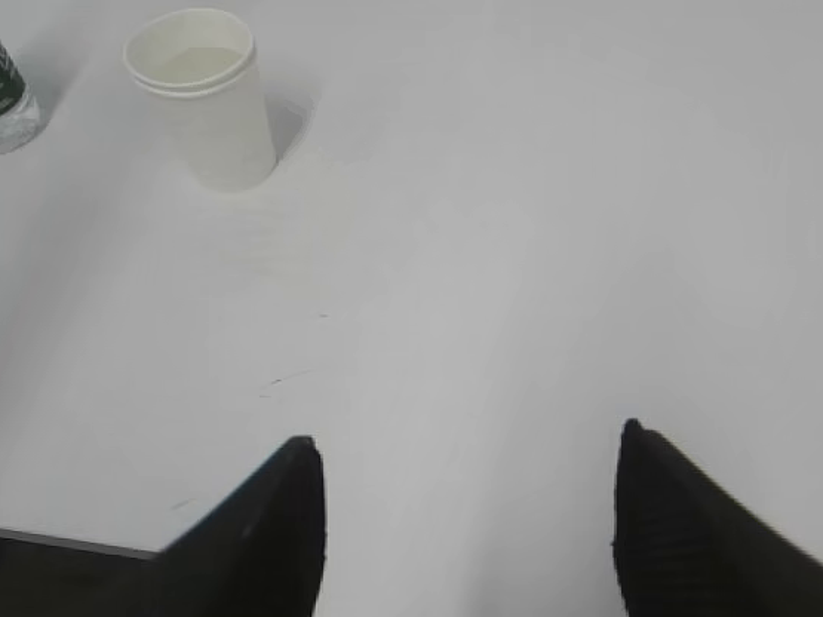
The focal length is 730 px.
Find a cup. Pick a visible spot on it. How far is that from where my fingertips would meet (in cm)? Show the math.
Where the fingertips would meet: at (469, 481), depth: about 12.1 cm
Cup: at (200, 95), depth: about 40.1 cm
Ahead = object depth - fingertip depth = 40.1 - 12.1 = 28.0 cm
Right of the fingertips: about -15.0 cm
Down from the fingertips: about -15.3 cm
Distance = sqrt(ahead^2 + right^2 + down^2) = sqrt(28.0^2 + (-15.0)^2 + (-15.3)^2) = 35.3 cm
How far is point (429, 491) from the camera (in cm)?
35.8
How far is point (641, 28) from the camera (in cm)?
57.4
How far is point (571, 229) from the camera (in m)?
0.454
